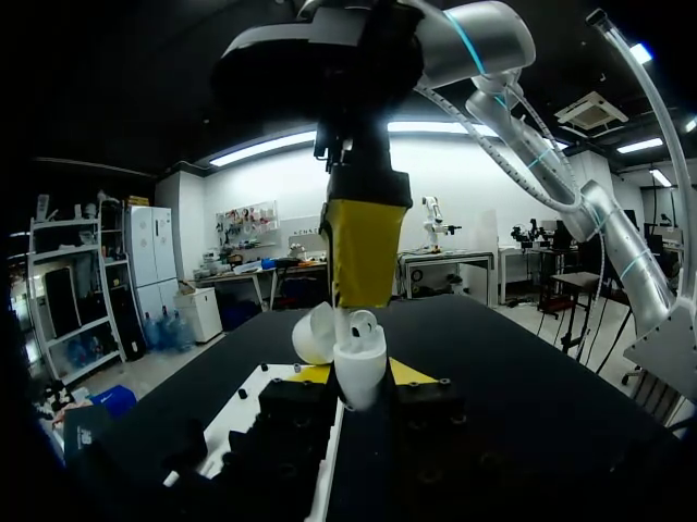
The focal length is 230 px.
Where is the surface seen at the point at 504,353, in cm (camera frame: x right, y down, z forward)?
(23.3, 13.3, 31.4)

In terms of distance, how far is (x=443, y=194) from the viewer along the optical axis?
2.956 metres

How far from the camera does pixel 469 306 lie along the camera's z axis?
1.912ft

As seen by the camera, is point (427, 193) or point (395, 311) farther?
point (427, 193)

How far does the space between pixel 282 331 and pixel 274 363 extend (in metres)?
0.173

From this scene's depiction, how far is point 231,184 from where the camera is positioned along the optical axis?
309.9 centimetres

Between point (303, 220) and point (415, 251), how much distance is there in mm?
1593

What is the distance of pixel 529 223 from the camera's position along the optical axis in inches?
113.17

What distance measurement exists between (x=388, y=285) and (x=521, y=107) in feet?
13.732

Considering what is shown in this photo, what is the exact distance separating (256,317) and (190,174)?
12.207 ft

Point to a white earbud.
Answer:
(363, 323)

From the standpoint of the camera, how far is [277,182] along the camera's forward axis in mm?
3067

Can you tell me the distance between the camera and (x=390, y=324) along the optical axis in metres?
0.527

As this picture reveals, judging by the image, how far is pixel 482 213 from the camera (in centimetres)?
272.6

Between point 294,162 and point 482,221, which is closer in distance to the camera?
point 482,221

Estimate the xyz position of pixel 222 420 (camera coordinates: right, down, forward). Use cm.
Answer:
(-17.3, 17.9, 19.8)

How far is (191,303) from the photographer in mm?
2069

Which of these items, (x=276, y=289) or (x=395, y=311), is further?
(x=276, y=289)
